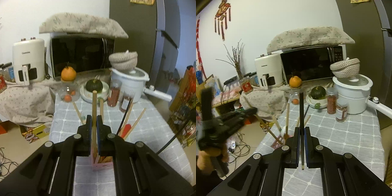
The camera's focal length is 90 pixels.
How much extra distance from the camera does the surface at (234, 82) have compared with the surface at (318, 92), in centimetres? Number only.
47.1
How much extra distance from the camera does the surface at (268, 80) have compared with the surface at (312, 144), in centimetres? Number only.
65.9
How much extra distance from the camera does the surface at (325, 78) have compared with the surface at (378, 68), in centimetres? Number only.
29.1
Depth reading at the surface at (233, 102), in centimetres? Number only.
97.5
